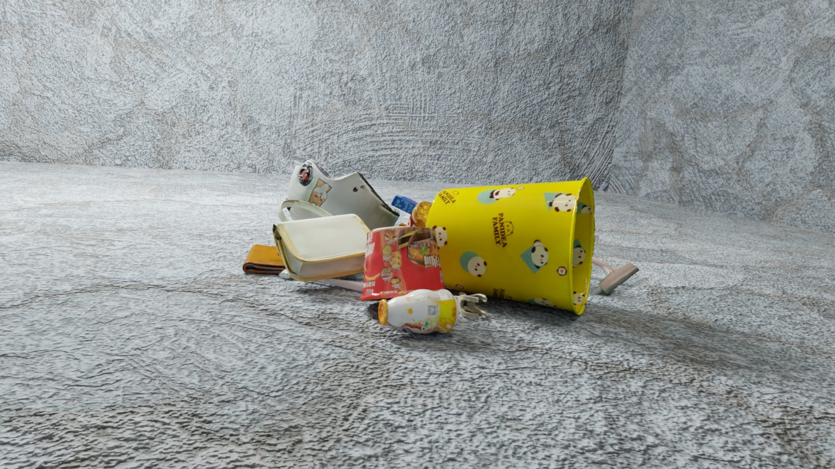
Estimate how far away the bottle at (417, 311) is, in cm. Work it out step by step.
Edge pixels: (377, 311), (457, 311)
Real span across the view ≈ 11.2 cm
Apparent span = 457 - 377 = 80 px
Focal length ≈ 600 px
Depth = focal length * real span / apparent span = 600 * 11.2 / 80 = 84.0 cm
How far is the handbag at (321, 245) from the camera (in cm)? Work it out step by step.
Edge pixels: (272, 230), (369, 230)
Real span across the view ≈ 17.5 cm
Apparent span = 369 - 272 = 97 px
Depth = focal length * real span / apparent span = 600 * 17.5 / 97 = 108.2 cm
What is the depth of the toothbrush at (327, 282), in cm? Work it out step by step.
Edge pixels: (279, 273), (362, 287)
Real span across the view ≈ 14.8 cm
Apparent span = sqrt((362 - 279)^2 + (287 - 273)^2) = 84 px
Depth = focal length * real span / apparent span = 600 * 14.8 / 84 = 105.7 cm
